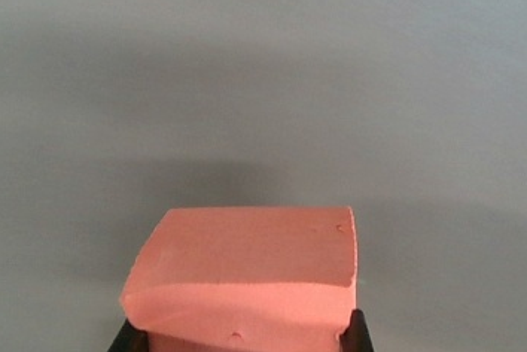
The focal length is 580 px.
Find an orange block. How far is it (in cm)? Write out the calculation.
Pixel: (241, 293)
Endpoints: (151, 345), (337, 345)
Size in the image = 337 − 151 = 186 px
Actual size ≈ 4.6 cm
Depth = focal length × actual size / size in the image = 580 × 4.6 / 186 = 14.3 cm
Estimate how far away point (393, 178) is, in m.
0.281
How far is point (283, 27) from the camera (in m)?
0.273
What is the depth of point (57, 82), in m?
0.289
